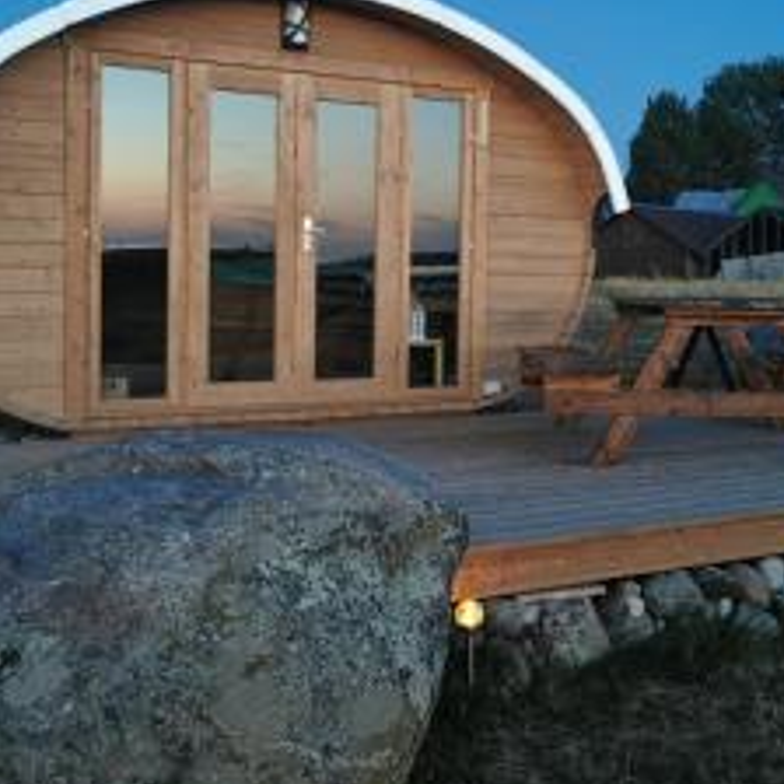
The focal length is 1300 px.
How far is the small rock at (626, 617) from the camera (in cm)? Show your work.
Edges: (616, 583), (640, 642)
Physical span ≈ 25.3 cm
Apparent span = √((640 - 616)² + (642 - 583)²) = 64 px
Distance = focal length × physical span / apparent span = 1300 × 25.3 / 64 = 513.9 cm
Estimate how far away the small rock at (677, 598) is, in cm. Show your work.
Edges: (643, 593), (704, 594)
Physical span ≈ 24.6 cm
Apparent span = √((704 - 643)² + (594 - 593)²) = 61 px
Distance = focal length × physical span / apparent span = 1300 × 24.6 / 61 = 524.3 cm
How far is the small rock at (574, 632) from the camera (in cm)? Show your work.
Edges: (537, 632), (607, 632)
Physical span ≈ 26.5 cm
Apparent span = 607 - 537 = 70 px
Distance = focal length × physical span / apparent span = 1300 × 26.5 / 70 = 492.1 cm
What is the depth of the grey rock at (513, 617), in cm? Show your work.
Edges: (488, 617), (540, 617)
Physical span ≈ 19.5 cm
Apparent span = 540 - 488 = 52 px
Distance = focal length × physical span / apparent span = 1300 × 19.5 / 52 = 487.5 cm
